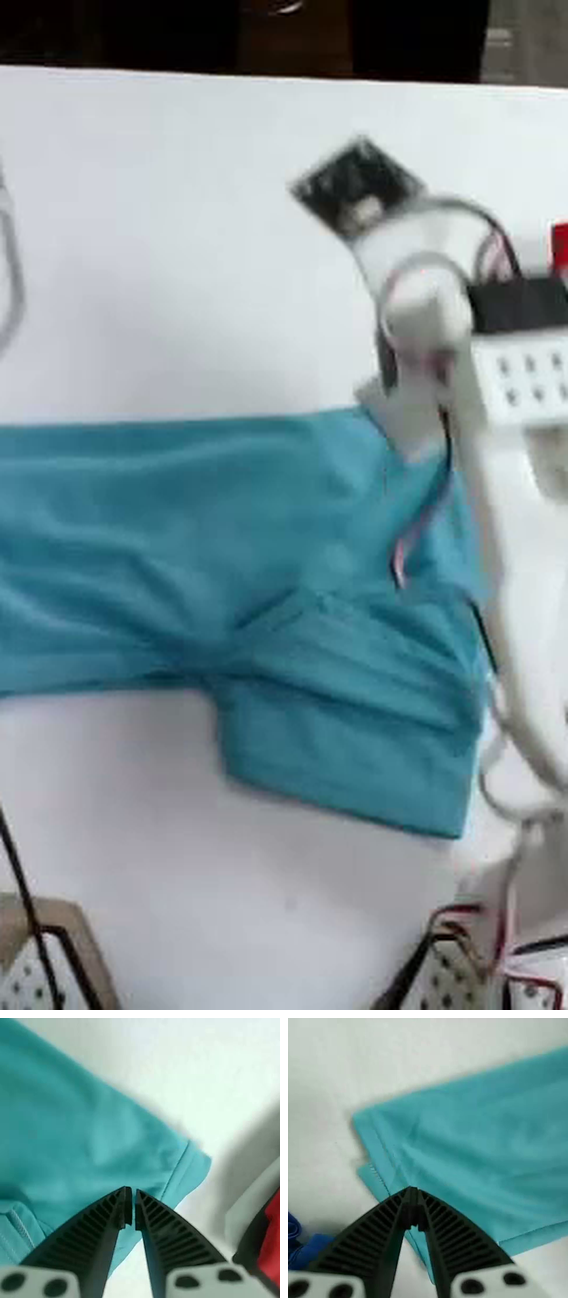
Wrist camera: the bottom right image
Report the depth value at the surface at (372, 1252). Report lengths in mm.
It's 87 mm away.
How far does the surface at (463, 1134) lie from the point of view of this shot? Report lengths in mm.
The depth is 200 mm.
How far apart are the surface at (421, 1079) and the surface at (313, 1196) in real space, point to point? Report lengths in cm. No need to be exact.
roughly 13 cm
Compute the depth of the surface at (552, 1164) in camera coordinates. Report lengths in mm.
It's 205 mm away.
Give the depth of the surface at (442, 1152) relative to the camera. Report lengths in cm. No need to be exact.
About 21 cm.
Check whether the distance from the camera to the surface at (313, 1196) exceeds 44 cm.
no
